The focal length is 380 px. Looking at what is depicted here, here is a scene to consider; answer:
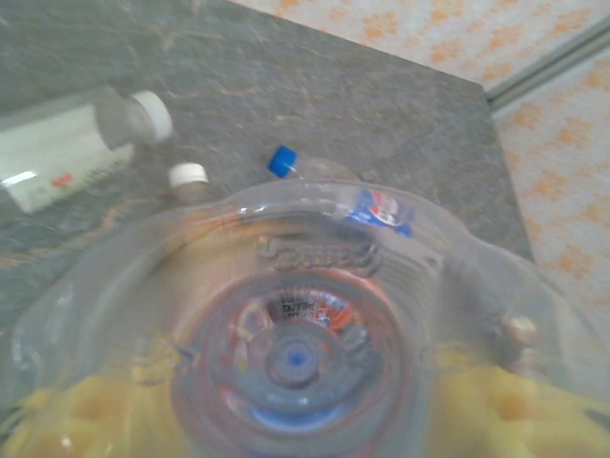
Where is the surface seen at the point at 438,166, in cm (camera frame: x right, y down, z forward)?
(21.1, -9.6, 56.9)

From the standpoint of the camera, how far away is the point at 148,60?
371mm

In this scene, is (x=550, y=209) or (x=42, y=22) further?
(x=550, y=209)

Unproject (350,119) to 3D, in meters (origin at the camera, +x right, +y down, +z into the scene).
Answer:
(0.066, -0.146, 0.497)

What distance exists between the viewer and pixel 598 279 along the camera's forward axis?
0.61 metres

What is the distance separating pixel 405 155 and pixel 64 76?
41.6 cm

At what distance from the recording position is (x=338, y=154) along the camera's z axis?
46.9cm

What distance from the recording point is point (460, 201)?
574 mm

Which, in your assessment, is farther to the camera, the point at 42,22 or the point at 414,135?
the point at 414,135

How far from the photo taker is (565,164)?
64.9 cm

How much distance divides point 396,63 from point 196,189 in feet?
1.42

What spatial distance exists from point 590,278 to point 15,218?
777mm

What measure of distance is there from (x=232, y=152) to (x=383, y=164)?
0.22 m

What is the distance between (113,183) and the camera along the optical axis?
32.2 centimetres

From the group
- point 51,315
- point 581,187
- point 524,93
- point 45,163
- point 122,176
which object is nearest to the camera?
point 45,163

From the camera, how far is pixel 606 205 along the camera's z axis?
59.9 centimetres

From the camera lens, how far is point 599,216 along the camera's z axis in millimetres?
607
